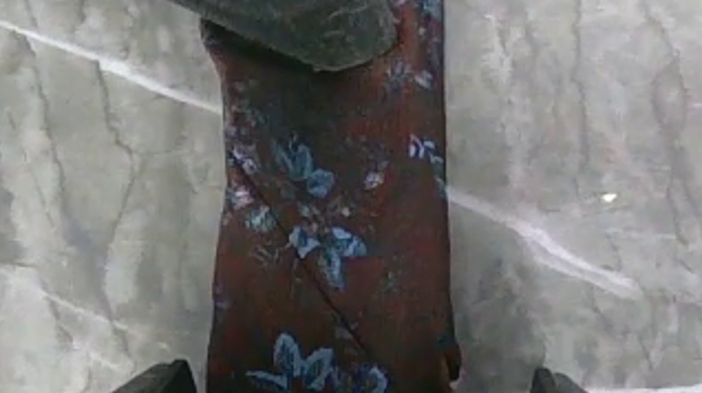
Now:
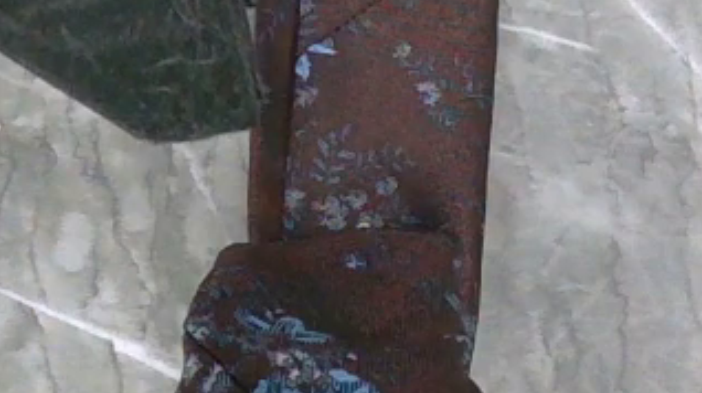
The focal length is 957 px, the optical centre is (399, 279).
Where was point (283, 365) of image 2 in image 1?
moved
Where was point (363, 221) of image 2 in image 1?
out of view
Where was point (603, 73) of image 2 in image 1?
out of view
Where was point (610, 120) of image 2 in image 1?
out of view
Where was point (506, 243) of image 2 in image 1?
out of view
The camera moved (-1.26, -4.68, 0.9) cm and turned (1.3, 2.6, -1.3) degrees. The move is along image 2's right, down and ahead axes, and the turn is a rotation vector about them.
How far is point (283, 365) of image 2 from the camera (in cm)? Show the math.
In image 1: it moved, so can't triangulate
Estimated depth ≈ 10.8 cm
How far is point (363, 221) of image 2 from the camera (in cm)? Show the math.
In image 1: out of view, so can't triangulate
Estimated depth ≈ 15.1 cm
